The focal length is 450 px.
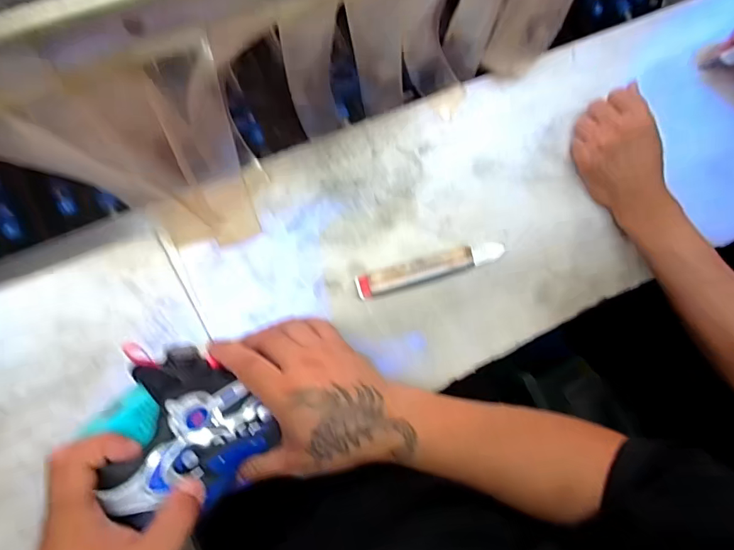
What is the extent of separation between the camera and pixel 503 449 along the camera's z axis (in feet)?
1.188

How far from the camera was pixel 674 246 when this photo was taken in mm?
434

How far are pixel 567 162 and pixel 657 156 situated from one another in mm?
90

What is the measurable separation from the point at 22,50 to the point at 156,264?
0.240 meters

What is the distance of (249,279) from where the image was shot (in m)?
0.465

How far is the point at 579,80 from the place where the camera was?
52.3cm

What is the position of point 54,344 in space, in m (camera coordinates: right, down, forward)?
(-0.298, 0.067, 0.447)

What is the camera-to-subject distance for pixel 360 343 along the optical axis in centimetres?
46.9

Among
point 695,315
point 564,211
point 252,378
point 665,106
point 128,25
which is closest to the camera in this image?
point 128,25

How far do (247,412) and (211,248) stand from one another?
18.3 cm

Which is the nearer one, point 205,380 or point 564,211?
point 205,380

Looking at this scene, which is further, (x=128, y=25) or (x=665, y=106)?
(x=665, y=106)

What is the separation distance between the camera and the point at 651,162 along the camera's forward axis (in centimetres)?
44.4

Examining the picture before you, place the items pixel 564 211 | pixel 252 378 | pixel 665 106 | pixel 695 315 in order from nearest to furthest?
pixel 252 378, pixel 695 315, pixel 564 211, pixel 665 106

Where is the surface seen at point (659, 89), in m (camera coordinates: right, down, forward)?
(0.364, -0.231, 0.533)

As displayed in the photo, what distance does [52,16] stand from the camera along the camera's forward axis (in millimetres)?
238

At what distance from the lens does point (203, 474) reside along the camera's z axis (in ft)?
1.092

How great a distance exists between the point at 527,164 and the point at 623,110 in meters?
0.108

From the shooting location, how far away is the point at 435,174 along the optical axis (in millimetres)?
493

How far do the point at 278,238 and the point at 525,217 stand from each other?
274 millimetres

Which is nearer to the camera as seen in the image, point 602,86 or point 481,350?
point 481,350

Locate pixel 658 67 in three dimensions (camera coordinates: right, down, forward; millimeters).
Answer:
(359, -255, 527)

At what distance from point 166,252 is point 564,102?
47.5cm
